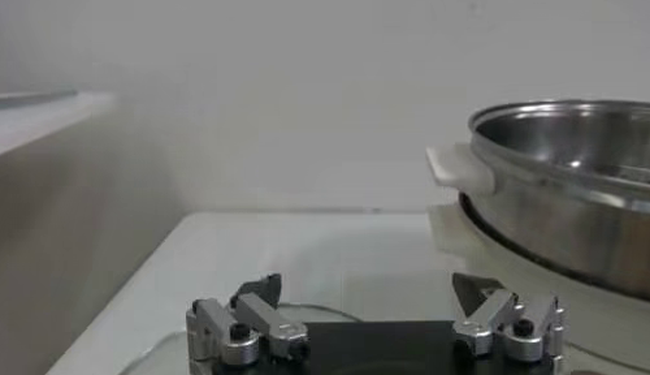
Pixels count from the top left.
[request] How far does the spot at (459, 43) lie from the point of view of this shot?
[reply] Roughly 61.1 cm.
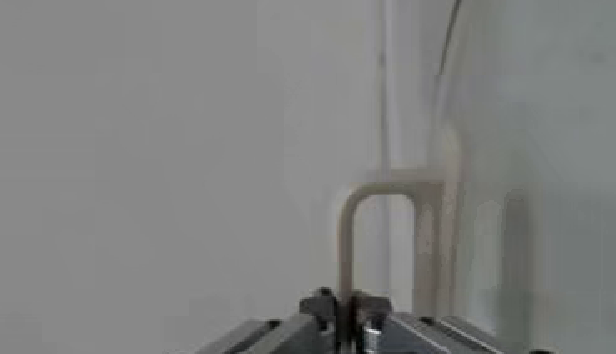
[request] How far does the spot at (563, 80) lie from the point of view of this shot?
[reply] Roughly 18.4 cm.
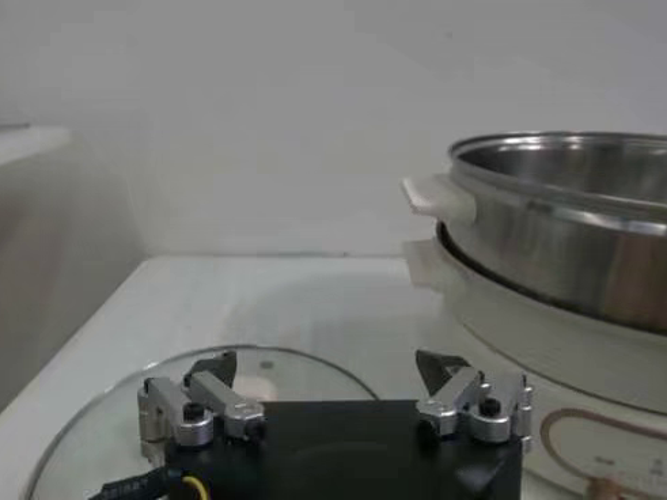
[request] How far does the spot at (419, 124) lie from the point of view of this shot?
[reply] Roughly 64.4 cm.
